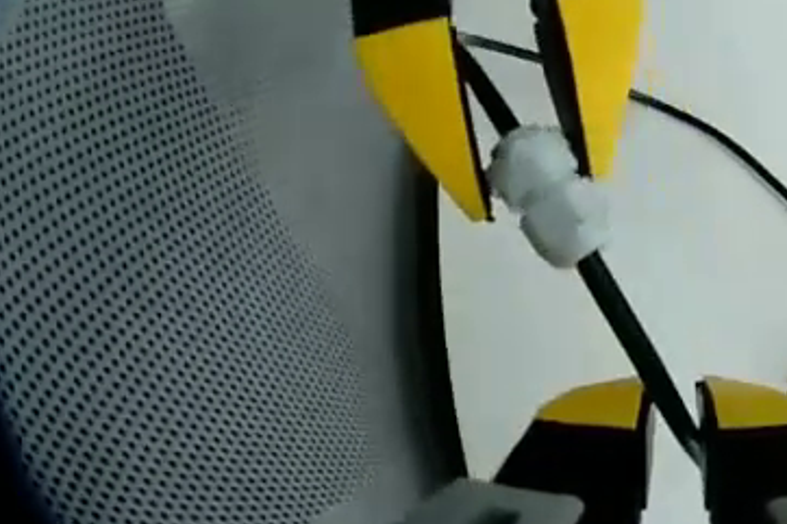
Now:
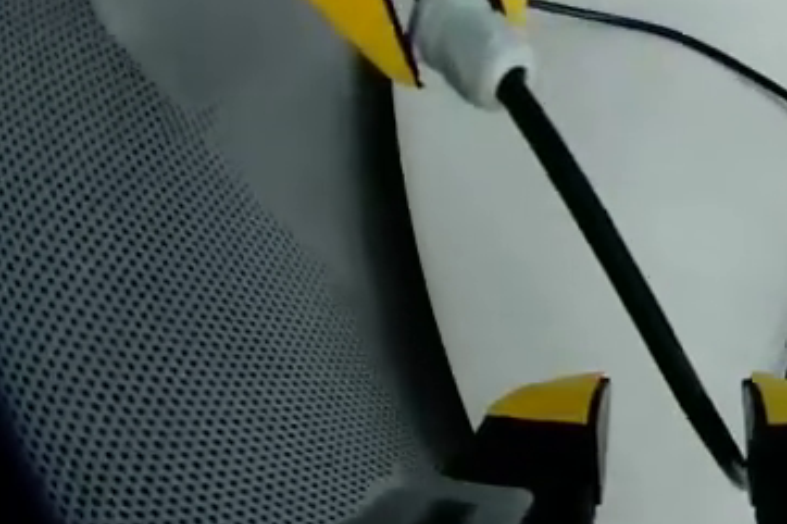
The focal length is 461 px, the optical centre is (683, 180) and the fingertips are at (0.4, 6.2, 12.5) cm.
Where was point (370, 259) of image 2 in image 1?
[385, 296]
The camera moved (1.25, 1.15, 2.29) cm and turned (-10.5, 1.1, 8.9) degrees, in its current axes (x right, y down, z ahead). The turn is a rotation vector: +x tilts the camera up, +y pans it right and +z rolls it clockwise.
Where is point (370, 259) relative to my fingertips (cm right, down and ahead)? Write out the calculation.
Match in image 1: (385, 296)
Lens distortion: too large to triangulate
Depth ≈ 18.2 cm
Right of the camera ≈ -15.0 cm
Down from the camera ≈ 3.8 cm
Offset = (right, down, depth) − fingertips = (-15.0, 3.8, 18.2) − (0.4, 6.2, 12.5) = (-15.4, -2.4, 5.7) cm
Between the fingers? no
